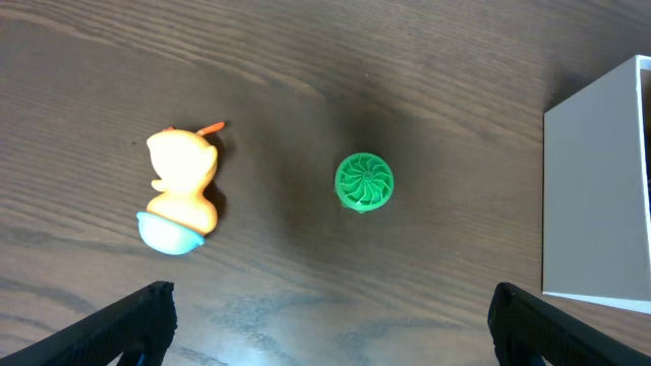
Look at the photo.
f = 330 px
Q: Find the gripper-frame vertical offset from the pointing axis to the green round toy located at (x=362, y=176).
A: 0.048 m down
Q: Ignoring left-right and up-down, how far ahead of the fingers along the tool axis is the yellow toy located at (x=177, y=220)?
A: 0.142 m
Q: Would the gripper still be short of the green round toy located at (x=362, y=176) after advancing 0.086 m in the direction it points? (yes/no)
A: yes
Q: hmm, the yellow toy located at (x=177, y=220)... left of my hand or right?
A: left
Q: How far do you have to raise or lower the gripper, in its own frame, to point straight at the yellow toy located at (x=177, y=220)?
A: 0.063 m down
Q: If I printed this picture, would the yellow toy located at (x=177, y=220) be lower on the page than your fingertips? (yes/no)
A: no
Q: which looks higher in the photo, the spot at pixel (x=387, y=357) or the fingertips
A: the fingertips
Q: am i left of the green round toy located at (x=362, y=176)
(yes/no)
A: yes
